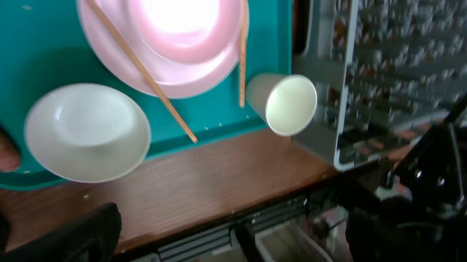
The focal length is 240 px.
### If the photo were rotated 360 degrees, which side would the white bowl near column 88, row 129 end up on, left or right?
left

### Which side of the white bowl near column 88, row 129 would you tap to send it away from the middle of the picture, left or right?
right

